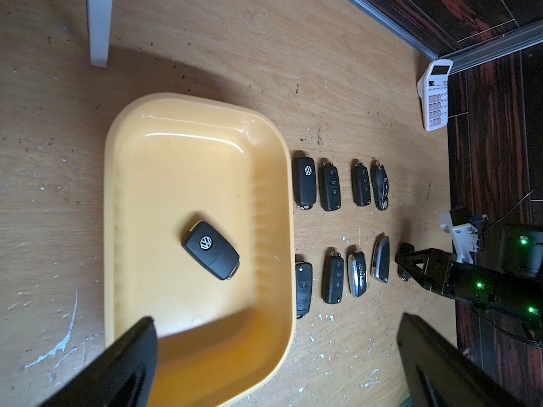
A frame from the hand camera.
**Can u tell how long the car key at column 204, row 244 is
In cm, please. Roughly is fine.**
7 centimetres

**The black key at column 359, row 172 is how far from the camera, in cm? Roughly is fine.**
43 centimetres

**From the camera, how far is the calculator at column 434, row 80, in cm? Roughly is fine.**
60 centimetres

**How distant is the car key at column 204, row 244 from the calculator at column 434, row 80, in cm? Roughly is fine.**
64 centimetres

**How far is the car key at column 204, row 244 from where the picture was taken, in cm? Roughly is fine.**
26 centimetres

